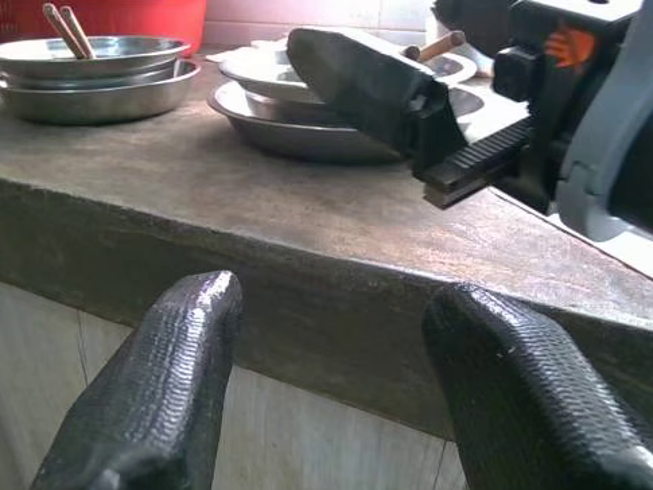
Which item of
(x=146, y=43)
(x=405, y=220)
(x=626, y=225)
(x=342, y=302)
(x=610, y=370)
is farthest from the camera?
(x=146, y=43)

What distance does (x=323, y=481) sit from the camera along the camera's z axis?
31.9cm

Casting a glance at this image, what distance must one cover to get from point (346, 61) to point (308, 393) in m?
0.177

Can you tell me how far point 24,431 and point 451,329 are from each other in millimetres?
499

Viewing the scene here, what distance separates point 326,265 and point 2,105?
38.0 centimetres

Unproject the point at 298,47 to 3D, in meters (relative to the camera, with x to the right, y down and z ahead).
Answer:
(-0.011, -0.074, 0.203)

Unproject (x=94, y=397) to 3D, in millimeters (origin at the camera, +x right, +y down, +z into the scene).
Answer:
(-27, 17, 61)

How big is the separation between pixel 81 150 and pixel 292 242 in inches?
7.60

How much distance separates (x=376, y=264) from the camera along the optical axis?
22.1cm

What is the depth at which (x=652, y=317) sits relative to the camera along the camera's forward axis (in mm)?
192

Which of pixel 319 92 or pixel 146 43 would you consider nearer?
pixel 319 92

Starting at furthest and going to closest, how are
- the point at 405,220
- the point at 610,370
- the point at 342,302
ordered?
the point at 405,220, the point at 342,302, the point at 610,370

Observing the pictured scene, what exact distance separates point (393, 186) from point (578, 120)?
0.154 metres

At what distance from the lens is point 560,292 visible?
20.5 cm

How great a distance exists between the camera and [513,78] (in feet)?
0.512

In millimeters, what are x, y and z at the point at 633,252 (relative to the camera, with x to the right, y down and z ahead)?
(128, 3, 236)

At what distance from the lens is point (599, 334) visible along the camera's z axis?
0.192 meters

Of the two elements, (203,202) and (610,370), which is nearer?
(610,370)

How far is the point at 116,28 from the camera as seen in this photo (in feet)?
2.006

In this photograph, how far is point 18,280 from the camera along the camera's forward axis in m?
0.331

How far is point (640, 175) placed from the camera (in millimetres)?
135

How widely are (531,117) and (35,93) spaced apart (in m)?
0.345

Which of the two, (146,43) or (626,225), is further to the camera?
(146,43)
